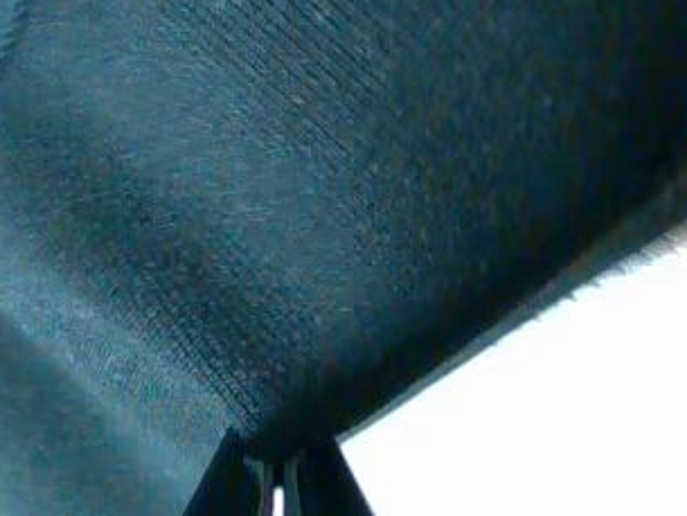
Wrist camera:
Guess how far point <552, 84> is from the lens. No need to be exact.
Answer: It's about 4 in away.
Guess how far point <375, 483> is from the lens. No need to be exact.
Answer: It's about 6 in away.
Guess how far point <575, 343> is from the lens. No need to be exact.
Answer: It's about 5 in away.
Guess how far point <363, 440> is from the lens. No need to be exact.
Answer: It's about 6 in away.
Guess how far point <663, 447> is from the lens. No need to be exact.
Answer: It's about 5 in away.
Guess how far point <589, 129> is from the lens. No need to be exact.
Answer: It's about 4 in away.
